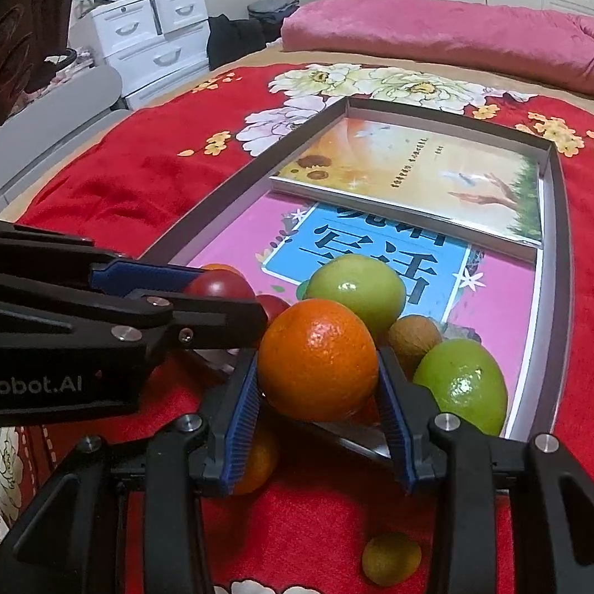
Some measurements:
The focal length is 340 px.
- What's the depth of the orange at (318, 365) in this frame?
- 9.7 centimetres or so.
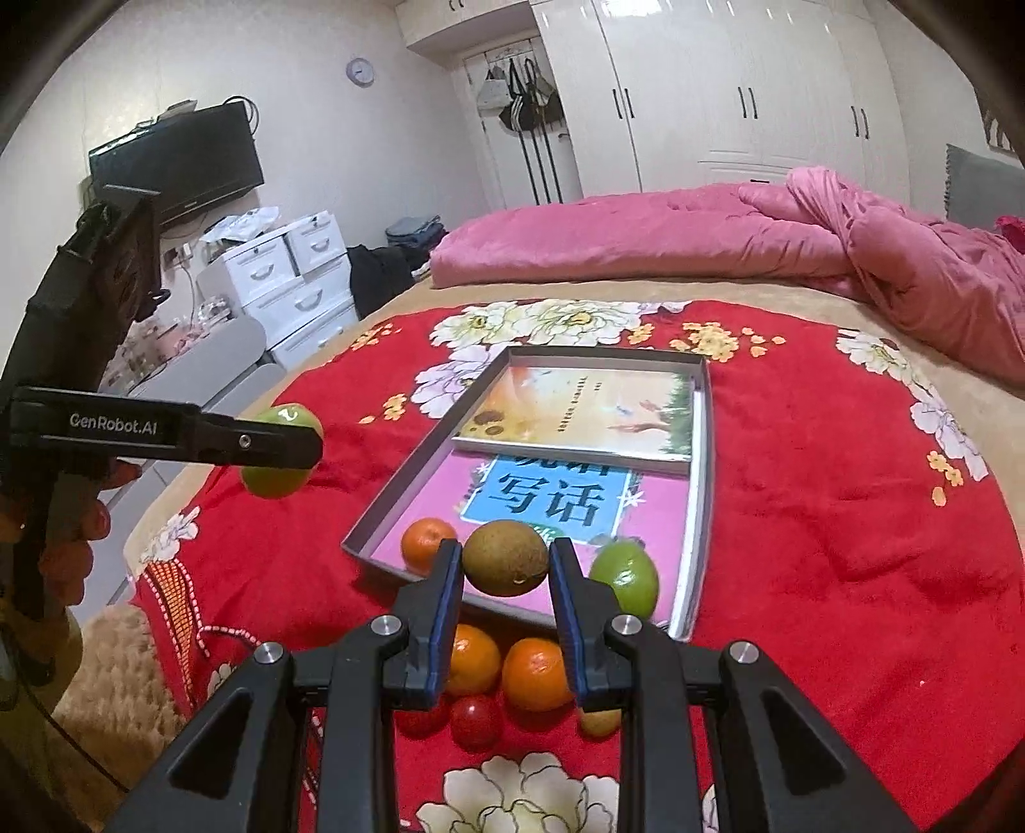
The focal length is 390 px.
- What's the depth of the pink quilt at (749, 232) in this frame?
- 55.3 centimetres or so.
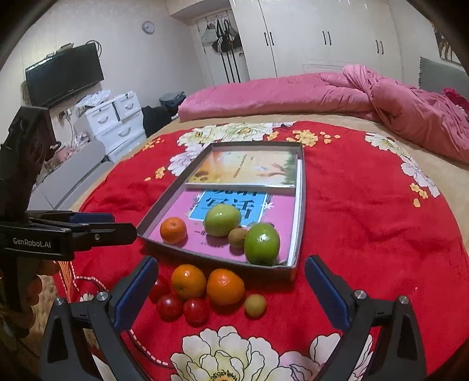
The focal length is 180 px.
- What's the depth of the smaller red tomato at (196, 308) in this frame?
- 16.7 centimetres or so.
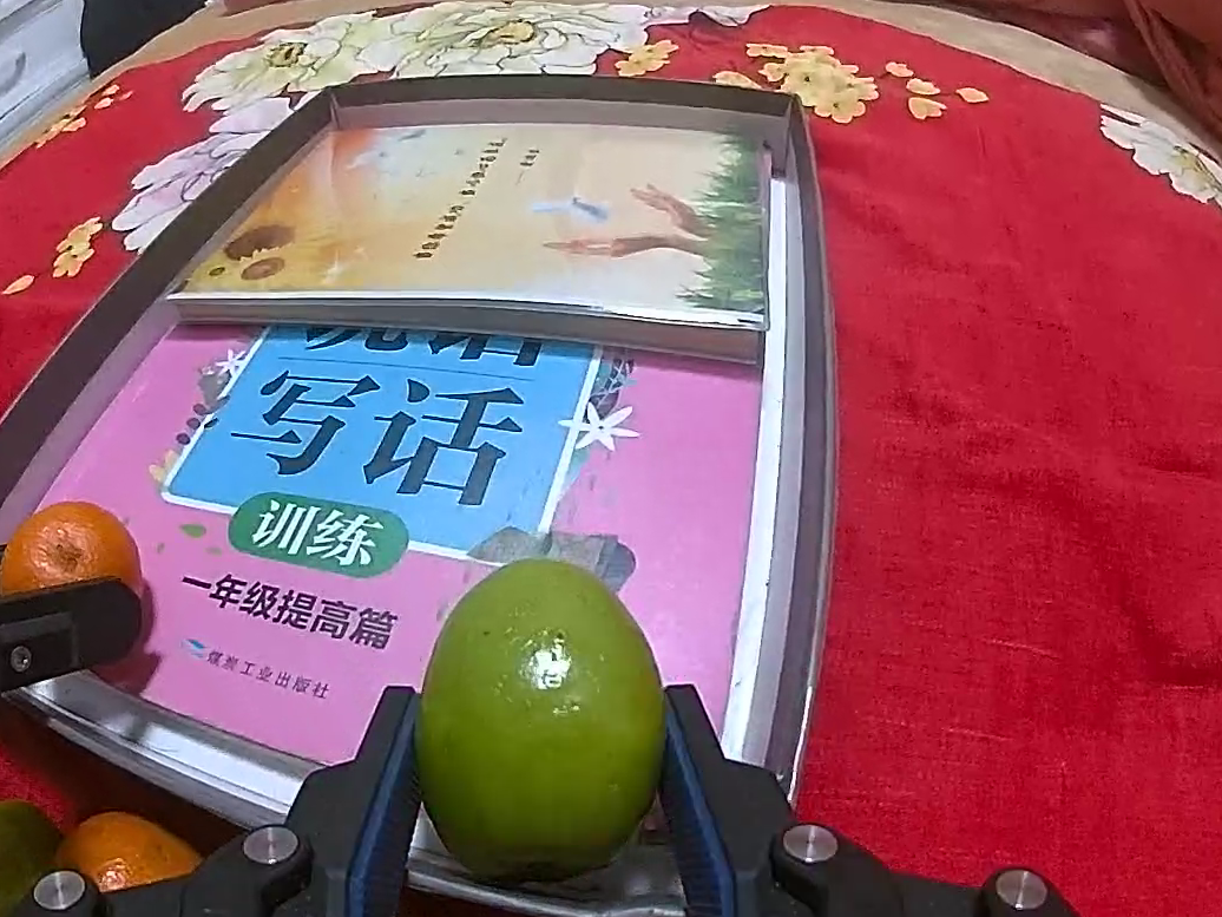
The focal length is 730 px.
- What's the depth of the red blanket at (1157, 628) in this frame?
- 13.3 centimetres or so.
